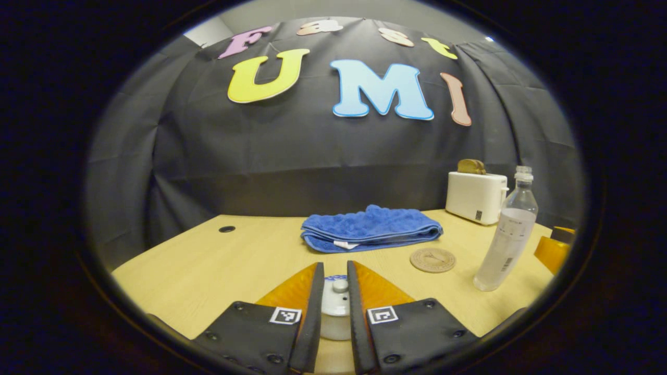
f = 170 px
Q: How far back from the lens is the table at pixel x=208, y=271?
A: Looks like 8.5 inches.
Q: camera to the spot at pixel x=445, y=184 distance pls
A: 21.9 inches, roughly.
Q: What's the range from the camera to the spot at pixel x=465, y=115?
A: I'd estimate 18.2 inches.
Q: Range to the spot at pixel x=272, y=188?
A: That's 21.6 inches.
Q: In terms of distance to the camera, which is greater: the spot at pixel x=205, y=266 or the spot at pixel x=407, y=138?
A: It's the spot at pixel x=407, y=138.
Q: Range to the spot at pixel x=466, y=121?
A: The spot at pixel x=466, y=121 sits about 18.4 inches away.
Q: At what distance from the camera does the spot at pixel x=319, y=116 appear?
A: It's 19.9 inches away.
